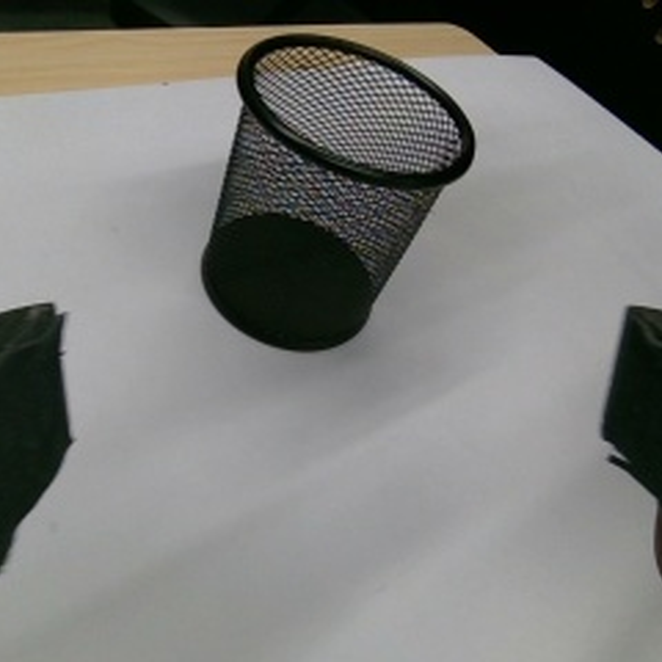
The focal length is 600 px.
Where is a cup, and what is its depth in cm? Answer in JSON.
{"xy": [351, 142], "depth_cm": 25.8}
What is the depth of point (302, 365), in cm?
25.8
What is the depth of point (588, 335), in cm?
33.1
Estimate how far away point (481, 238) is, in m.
0.358
